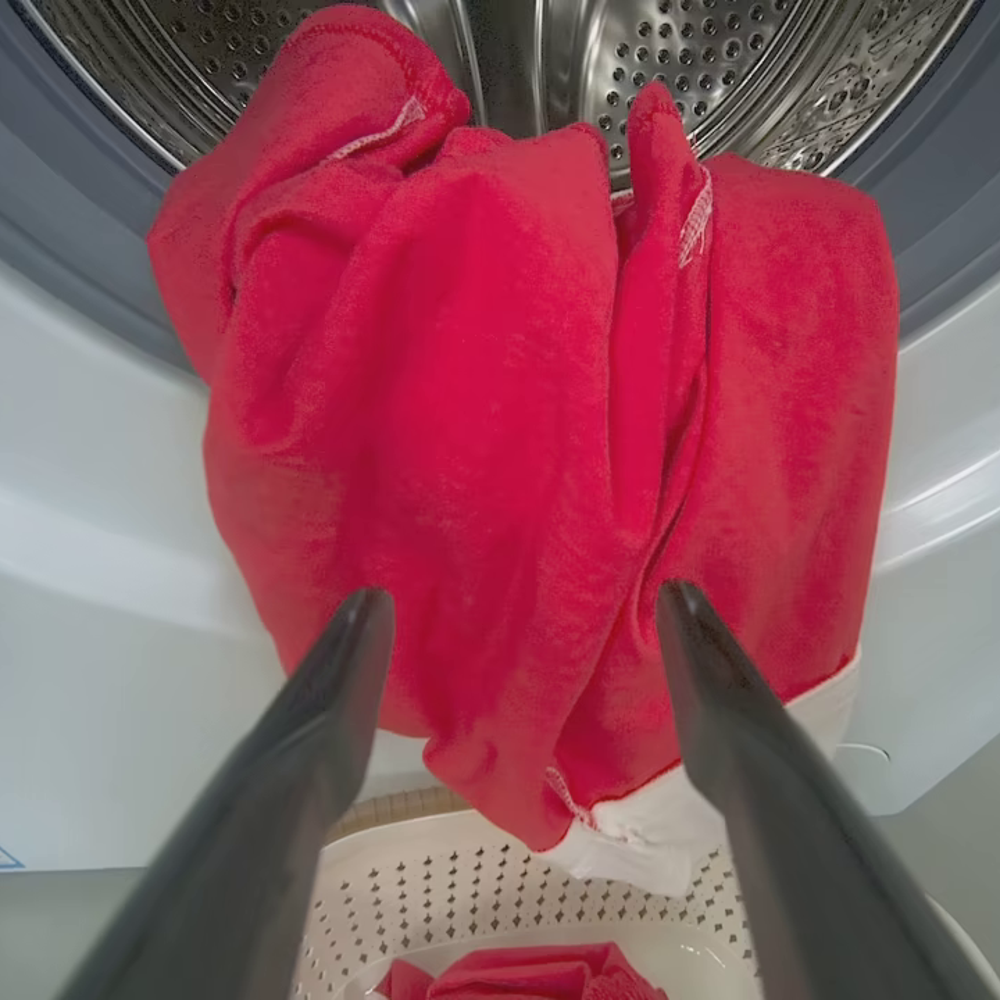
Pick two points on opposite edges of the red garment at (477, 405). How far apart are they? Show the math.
Real size ≈ 21.7 cm
Edge pixels: (150, 231), (863, 612)
Size in pixels = √((863 − 150)² + (612 − 231)²) = 808 px
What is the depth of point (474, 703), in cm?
18.3
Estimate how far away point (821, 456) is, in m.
0.178
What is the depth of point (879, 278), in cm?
16.8
